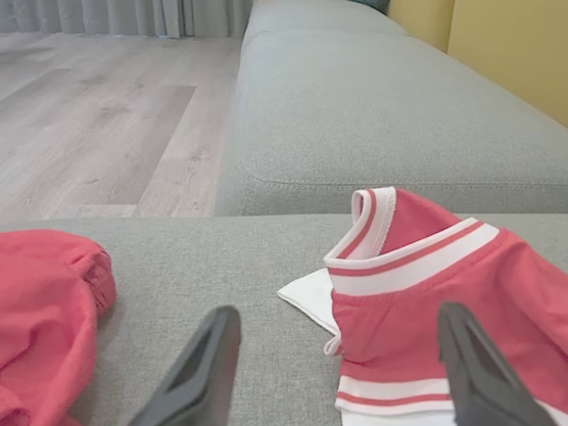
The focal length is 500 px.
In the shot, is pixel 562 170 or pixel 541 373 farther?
pixel 562 170

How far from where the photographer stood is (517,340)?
218 mm

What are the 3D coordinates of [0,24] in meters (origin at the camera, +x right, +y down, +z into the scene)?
(-1.876, -1.246, 3.648)

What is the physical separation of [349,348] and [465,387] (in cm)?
16.3

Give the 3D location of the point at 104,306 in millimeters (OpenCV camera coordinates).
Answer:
(-105, 56, 300)

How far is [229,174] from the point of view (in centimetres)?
68.8

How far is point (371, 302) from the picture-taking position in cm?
22.6

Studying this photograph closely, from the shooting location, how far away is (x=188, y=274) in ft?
1.16

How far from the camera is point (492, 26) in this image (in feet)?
4.07

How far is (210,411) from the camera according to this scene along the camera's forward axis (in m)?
0.08

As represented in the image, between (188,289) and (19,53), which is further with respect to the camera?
(19,53)

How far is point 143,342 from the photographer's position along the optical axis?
285 millimetres

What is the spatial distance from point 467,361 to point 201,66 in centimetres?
287.9

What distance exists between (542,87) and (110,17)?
3305 millimetres

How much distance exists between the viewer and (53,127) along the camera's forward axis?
186.1cm

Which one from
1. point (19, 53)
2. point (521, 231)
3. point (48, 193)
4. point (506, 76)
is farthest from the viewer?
point (19, 53)

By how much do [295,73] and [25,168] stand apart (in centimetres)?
93.1

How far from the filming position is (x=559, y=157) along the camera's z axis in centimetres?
65.9

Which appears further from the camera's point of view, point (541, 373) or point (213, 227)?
point (213, 227)

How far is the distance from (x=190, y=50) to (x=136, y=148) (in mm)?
1736

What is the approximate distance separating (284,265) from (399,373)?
144 mm

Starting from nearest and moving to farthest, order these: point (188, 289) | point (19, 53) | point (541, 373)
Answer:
point (541, 373), point (188, 289), point (19, 53)

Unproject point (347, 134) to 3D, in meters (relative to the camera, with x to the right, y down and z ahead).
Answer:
(0.087, -0.105, 0.688)
